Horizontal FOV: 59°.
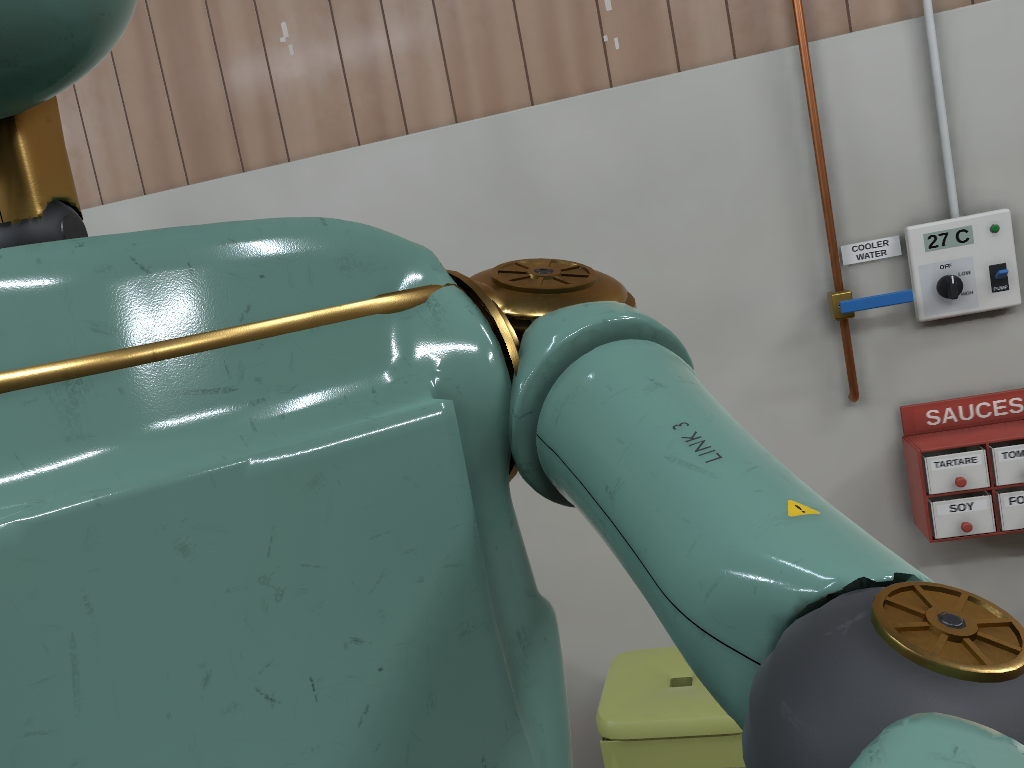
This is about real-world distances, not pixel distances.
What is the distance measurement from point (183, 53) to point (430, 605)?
67.92 inches

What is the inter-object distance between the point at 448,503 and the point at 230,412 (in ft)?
0.335

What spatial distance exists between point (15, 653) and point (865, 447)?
161.3 centimetres

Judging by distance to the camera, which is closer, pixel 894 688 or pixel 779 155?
pixel 894 688

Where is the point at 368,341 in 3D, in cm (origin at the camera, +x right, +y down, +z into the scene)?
(-6.7, -2.0, 42.6)

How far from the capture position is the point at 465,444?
44.4 centimetres

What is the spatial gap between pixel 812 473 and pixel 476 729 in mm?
1433

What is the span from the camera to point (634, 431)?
37.3 centimetres

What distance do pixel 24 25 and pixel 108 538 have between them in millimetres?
182

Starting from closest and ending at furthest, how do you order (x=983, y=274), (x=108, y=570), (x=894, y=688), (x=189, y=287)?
1. (x=894, y=688)
2. (x=108, y=570)
3. (x=189, y=287)
4. (x=983, y=274)

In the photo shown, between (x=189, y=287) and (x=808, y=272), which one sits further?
(x=808, y=272)

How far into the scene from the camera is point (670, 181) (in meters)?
1.684

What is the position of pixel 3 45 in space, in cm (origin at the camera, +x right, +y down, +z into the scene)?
(-17.8, -11.8, 31.9)

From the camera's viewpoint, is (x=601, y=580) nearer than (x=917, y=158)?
No

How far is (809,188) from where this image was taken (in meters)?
1.642

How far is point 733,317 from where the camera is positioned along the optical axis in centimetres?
170.1

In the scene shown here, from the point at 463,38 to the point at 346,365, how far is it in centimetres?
145.4

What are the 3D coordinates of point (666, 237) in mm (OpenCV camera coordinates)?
(288, -273, 1700)

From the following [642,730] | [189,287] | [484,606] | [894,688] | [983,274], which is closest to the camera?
[894,688]

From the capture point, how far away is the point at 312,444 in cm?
36.9

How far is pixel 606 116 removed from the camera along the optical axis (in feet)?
5.532

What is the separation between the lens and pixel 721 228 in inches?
66.16

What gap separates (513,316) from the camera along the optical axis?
472mm
